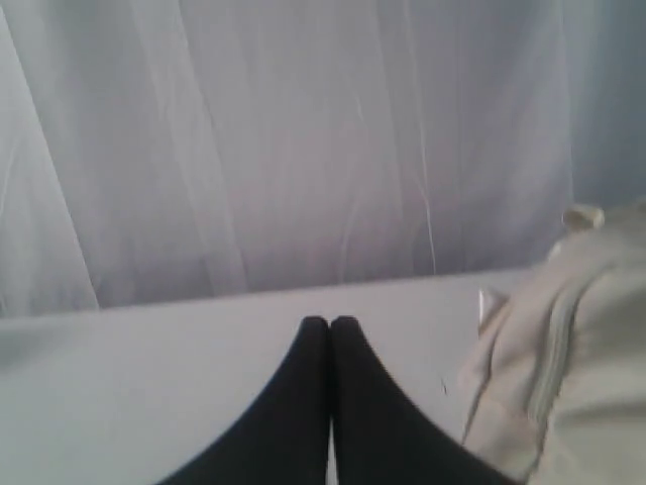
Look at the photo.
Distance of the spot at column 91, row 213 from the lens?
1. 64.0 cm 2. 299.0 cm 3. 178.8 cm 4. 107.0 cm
1. 64.0 cm
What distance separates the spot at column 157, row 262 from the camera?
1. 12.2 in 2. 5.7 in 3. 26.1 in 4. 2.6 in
3. 26.1 in
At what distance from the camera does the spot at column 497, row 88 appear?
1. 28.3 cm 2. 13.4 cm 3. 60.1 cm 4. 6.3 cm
3. 60.1 cm
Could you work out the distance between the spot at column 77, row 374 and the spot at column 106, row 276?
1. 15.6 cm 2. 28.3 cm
1. 15.6 cm
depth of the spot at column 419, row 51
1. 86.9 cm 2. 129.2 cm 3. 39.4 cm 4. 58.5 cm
4. 58.5 cm
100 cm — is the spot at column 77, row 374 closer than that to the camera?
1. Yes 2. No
1. Yes
